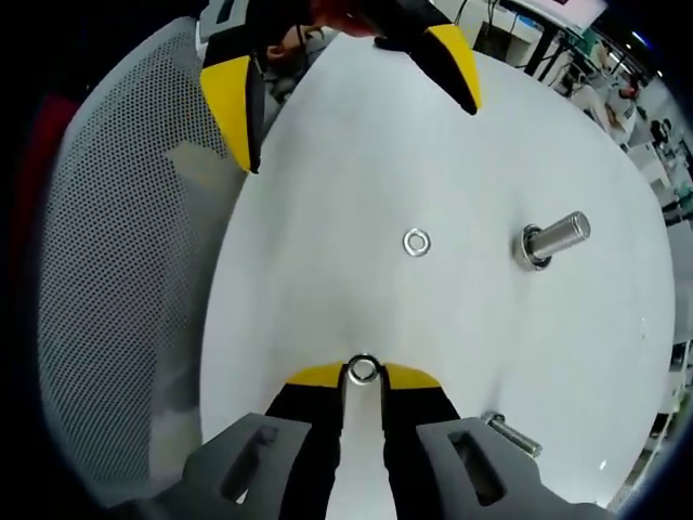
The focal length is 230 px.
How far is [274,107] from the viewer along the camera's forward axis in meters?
0.189

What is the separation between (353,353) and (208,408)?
0.416ft

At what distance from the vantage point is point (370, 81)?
19.5 cm

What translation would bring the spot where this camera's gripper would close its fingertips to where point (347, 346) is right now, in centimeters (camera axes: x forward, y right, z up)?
(1.1, -0.9, 1.1)

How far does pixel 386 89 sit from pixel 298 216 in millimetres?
172

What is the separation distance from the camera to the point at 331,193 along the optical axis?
16.1cm

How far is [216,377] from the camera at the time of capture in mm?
132

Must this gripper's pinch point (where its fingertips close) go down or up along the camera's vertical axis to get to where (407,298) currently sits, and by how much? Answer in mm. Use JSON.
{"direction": "up", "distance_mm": 40}

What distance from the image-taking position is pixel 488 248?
14.9 cm

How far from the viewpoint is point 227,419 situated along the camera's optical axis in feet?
0.407

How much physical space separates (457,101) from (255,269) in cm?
15.9

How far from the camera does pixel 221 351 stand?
0.136 metres

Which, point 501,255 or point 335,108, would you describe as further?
point 335,108

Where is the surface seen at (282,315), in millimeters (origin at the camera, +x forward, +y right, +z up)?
(142, -47, -33)

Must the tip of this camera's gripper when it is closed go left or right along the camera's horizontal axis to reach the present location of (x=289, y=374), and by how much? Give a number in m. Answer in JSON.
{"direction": "left", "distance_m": 0.046}

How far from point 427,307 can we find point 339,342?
0.060m

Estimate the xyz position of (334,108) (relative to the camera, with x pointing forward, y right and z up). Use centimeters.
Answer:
(18.3, -2.0, 15.0)

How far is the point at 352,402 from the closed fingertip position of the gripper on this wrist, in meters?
0.027

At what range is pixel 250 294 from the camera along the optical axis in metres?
0.145

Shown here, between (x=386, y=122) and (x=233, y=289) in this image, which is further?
(x=386, y=122)

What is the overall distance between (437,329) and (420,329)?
0.012 meters

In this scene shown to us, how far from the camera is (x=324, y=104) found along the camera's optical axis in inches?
7.32

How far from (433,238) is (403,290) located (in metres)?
0.042

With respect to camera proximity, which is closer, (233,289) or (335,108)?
(233,289)

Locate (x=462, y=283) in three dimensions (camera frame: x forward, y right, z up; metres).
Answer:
(0.144, 0.074, -0.012)
